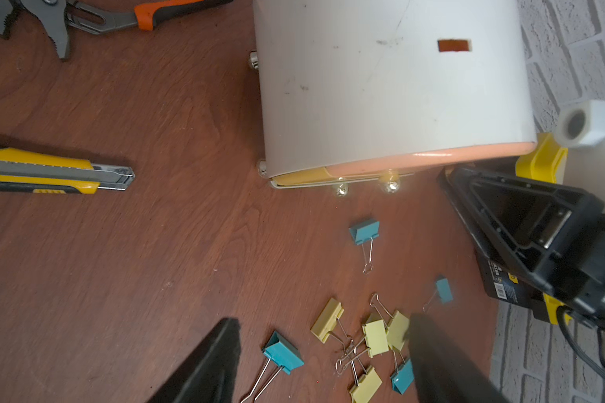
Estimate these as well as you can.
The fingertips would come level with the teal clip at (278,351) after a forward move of 0.135 metres.
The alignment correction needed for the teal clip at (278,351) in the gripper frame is 0.059 metres left and 0.241 metres down.
